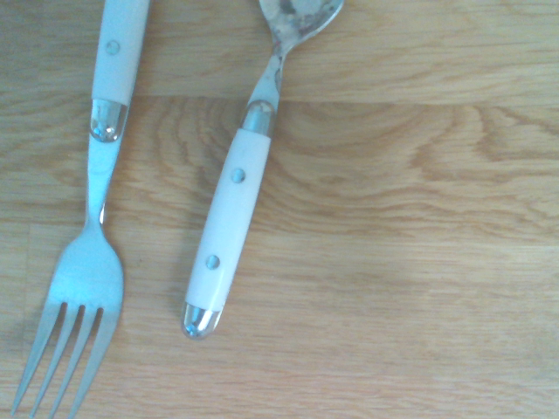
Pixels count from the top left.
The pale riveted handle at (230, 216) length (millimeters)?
It's about 64 mm long.

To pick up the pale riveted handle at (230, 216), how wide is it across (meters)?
My estimate is 0.015 m.

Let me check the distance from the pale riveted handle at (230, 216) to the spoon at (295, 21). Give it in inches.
Around 3.0 in.

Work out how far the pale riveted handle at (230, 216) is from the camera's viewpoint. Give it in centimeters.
18.6 cm.

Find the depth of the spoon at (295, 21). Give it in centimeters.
Looks like 19.7 cm.

